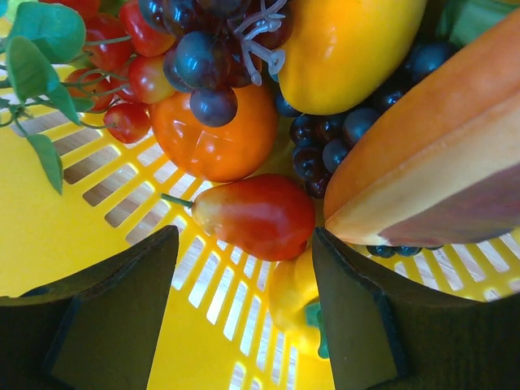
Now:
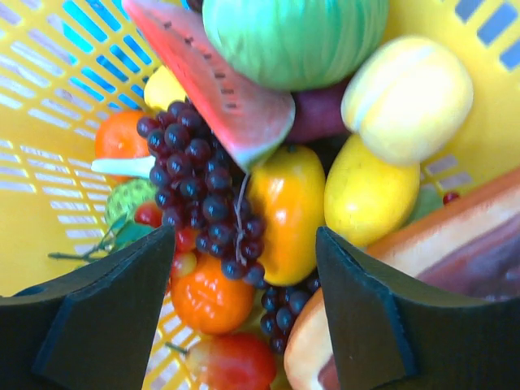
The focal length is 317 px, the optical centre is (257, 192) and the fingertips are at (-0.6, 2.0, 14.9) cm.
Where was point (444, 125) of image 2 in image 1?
out of view
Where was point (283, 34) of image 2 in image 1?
out of view
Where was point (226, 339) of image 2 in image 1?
[243, 185]
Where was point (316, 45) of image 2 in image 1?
out of view
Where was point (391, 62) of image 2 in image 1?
out of view
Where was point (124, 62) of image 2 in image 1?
out of view
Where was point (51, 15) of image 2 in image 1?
out of view
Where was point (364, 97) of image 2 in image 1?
out of view
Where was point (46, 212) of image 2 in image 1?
out of view
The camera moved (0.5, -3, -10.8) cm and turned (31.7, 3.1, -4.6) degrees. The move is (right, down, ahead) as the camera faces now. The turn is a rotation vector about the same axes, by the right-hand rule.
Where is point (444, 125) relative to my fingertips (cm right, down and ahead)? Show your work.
Same point in image 1: out of view, so can't triangulate
Estimated depth ≈ 15.8 cm
Right of the camera = (x - centre x) · depth / focal length = (444 - 257) · 15.8 / 317 = 9.3 cm
Down from the camera = (y - centre y) · depth / focal length = (125 - 192) · 15.8 / 317 = -3.3 cm
From the fingertips = (right, down, depth) - fingertips = (9.3, -3.3, 15.8) - (-0.6, 2.0, 14.9) = (9.9, -5.3, 0.9) cm
Between the fingers? no
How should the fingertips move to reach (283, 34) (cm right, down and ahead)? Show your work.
Same point in image 1: out of view, so can't triangulate
Estimated depth ≈ 14.8 cm
Right of the camera = (x - centre x) · depth / focal length = (283 - 257) · 14.8 / 317 = 1.2 cm
Down from the camera = (y - centre y) · depth / focal length = (34 - 192) · 14.8 / 317 = -7.4 cm
From the fingertips = (right, down, depth) - fingertips = (1.2, -7.4, 14.8) - (-0.6, 2.0, 14.9) = (1.8, -9.4, -0.1) cm
Between the fingers? no
